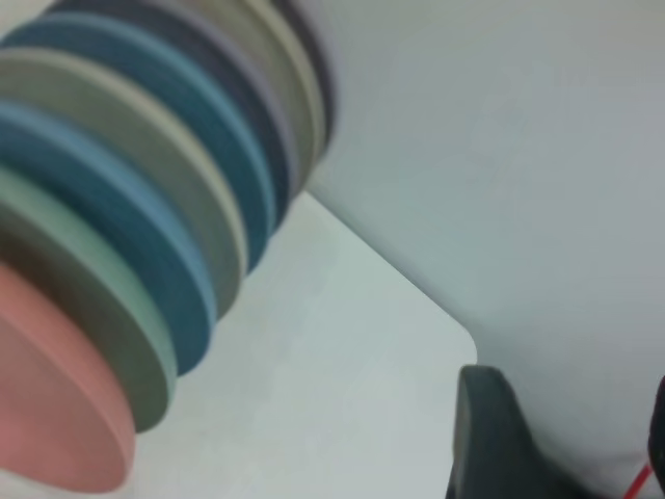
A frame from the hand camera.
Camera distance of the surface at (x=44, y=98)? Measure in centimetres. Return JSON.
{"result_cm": 29.4}
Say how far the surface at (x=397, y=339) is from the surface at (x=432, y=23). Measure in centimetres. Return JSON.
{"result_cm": 31.7}
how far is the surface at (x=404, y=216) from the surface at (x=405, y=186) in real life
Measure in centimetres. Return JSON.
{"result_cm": 4.0}
